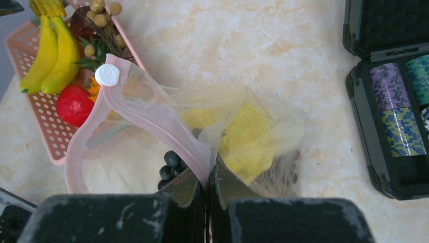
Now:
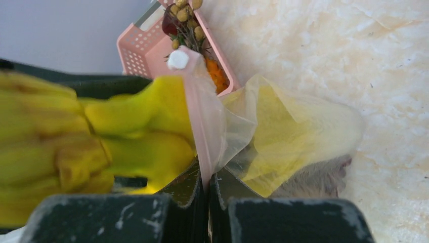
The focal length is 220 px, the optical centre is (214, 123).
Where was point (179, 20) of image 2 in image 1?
[97, 25]
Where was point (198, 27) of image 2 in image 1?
[118, 34]
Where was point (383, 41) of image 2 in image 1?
[281, 58]
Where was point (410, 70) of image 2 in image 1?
[300, 81]
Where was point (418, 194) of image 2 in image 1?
[314, 177]
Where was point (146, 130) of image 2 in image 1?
moved
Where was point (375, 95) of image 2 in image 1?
[280, 102]
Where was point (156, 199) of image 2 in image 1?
on the gripper
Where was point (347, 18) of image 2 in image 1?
[254, 38]
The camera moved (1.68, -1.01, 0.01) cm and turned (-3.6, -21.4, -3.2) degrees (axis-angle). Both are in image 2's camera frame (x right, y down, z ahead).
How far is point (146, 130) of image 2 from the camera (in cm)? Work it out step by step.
Match in image 1: it moved, so can't triangulate
Depth ≈ 10.7 cm
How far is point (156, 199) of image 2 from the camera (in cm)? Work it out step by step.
Match in image 1: it moves with the camera, so can't triangulate
Depth ≈ 3.3 cm
